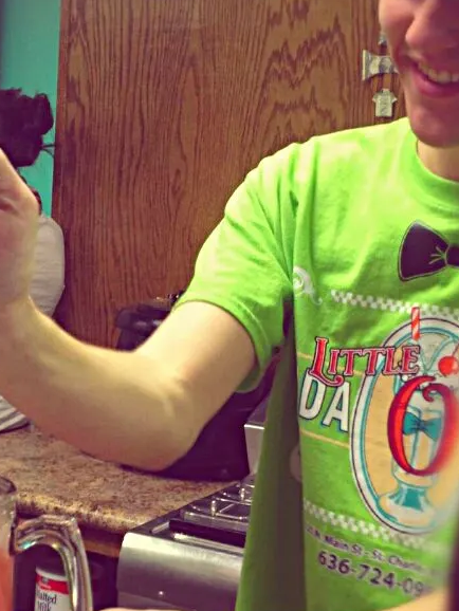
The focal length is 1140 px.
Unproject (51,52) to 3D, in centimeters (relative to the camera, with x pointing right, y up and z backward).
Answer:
(-28, 40, -179)

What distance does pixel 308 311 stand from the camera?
1.09 m

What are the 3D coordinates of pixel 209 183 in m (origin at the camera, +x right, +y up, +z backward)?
(-0.03, 0.20, -1.87)

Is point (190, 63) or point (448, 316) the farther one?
point (190, 63)

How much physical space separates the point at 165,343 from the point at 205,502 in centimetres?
82

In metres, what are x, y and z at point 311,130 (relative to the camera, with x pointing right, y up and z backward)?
(0.13, 0.29, -1.88)

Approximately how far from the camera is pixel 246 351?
1.14m

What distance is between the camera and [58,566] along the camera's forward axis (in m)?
1.75

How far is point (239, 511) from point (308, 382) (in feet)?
2.79

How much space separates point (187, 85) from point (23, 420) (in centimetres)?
71

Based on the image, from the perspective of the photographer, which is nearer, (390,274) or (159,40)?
(390,274)

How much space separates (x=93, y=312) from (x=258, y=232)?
93 centimetres

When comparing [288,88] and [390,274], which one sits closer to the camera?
[390,274]

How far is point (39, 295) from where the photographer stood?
1670mm

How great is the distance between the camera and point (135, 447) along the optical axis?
108 cm

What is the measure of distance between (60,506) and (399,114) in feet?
2.96

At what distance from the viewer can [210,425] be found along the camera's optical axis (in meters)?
2.05

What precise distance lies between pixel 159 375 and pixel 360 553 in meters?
0.25

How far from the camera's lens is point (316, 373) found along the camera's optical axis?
3.46ft

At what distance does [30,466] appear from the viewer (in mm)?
2021

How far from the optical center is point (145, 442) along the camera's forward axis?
42.6 inches
